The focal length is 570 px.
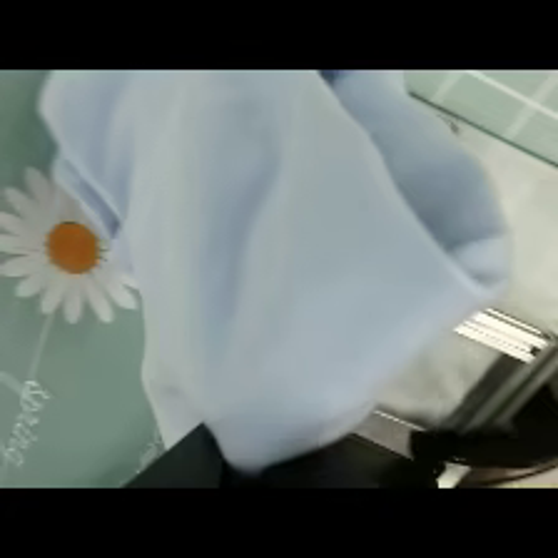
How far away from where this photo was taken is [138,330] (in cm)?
46.6

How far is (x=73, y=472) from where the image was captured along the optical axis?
53.8 centimetres

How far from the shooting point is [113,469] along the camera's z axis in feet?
1.744

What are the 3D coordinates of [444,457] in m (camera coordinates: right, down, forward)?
(0.167, 0.122, 0.473)

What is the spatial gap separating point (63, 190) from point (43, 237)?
43 millimetres

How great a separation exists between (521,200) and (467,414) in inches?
6.85

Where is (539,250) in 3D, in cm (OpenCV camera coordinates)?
(20.3, -4.1, 39.2)

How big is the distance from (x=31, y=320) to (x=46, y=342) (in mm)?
23

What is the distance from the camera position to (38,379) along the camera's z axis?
1.641ft

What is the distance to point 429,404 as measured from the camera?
45.6cm

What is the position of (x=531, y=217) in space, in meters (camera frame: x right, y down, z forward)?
(0.194, -0.062, 0.384)

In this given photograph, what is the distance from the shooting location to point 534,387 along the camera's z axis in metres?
0.437

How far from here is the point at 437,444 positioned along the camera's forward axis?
1.541ft

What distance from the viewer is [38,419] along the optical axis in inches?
20.34

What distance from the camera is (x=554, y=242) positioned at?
38.9 cm

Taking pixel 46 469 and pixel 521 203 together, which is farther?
pixel 46 469

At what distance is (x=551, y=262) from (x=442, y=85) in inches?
5.67

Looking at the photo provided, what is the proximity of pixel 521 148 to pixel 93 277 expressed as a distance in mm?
318

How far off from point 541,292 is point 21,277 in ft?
1.291
